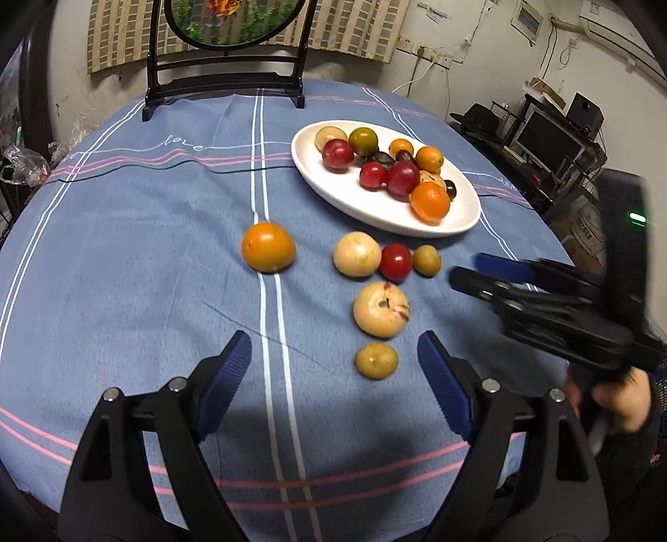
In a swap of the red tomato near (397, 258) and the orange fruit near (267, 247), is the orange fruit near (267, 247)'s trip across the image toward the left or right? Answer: Right
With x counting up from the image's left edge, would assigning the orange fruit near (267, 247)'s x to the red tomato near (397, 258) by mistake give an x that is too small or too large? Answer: Too small
